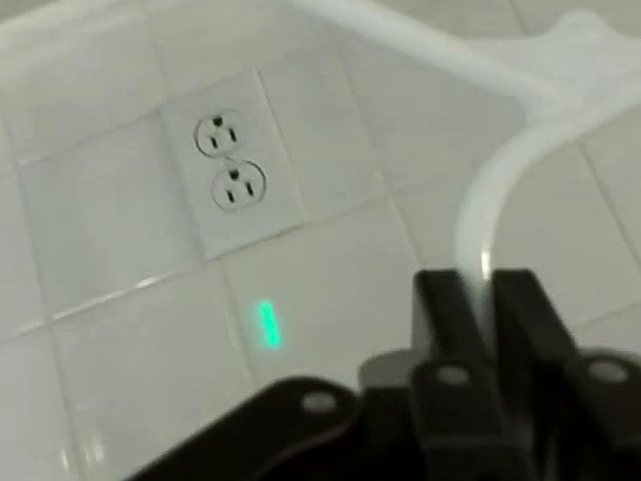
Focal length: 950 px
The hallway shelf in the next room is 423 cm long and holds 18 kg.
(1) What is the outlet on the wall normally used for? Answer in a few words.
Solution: Supplying electricity to devices
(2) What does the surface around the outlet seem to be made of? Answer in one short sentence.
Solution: It seems to be made of glossy ceramic tiles.
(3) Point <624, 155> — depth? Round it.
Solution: 23in.
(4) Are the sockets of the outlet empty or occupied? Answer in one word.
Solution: Empty
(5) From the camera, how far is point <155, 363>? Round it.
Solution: 23in.
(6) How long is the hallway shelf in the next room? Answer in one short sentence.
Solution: The hallway shelf is 423 cm long.
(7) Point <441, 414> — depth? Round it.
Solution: 5in.
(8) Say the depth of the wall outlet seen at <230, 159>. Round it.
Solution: 25in.
